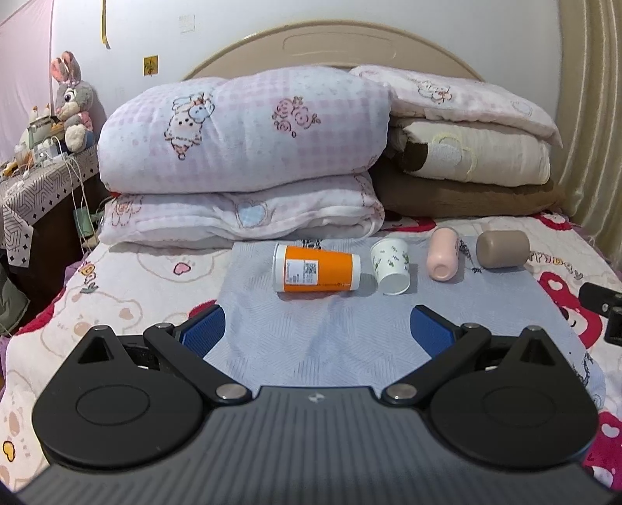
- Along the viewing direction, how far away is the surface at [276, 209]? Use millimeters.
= 572
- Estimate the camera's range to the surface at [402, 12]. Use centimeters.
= 79.2
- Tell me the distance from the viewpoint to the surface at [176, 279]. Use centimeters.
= 52.4
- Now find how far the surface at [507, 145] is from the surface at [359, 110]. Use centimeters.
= 43.9
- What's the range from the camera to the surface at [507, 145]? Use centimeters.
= 61.2
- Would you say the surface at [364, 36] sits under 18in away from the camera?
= Nope.
